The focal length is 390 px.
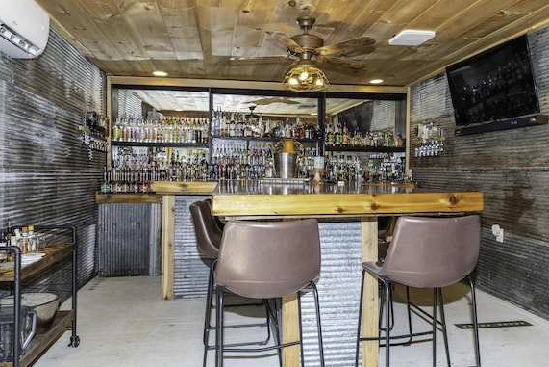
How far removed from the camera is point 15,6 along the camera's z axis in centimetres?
242

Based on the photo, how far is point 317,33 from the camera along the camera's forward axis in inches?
135

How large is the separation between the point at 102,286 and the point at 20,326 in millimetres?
2297

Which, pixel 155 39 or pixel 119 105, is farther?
pixel 119 105

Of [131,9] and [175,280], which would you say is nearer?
[131,9]

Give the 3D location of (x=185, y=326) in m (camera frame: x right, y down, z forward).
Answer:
(-0.69, 1.09, 3.08)

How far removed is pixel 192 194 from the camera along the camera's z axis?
3666 mm

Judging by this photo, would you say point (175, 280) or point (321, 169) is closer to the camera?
point (321, 169)

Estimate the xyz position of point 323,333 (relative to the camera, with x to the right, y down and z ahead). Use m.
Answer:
(0.26, 0.78, 2.07)

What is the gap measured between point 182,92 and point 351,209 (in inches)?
163

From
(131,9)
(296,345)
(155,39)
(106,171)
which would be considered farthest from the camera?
(106,171)

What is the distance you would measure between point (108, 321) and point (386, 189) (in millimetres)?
2394

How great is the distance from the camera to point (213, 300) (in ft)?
12.4

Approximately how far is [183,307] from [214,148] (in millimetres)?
2417

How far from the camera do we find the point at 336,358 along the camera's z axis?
2.08 metres

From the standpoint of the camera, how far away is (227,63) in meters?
4.35

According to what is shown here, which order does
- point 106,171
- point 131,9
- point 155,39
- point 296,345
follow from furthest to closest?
point 106,171 → point 155,39 → point 131,9 → point 296,345

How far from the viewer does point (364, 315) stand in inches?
81.4

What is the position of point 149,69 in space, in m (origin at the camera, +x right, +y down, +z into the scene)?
(-1.48, -1.35, 4.69)

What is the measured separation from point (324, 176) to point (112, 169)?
2745mm

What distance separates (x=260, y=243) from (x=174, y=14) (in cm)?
222

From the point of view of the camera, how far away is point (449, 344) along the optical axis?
2717 millimetres

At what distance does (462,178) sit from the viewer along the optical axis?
14.0ft
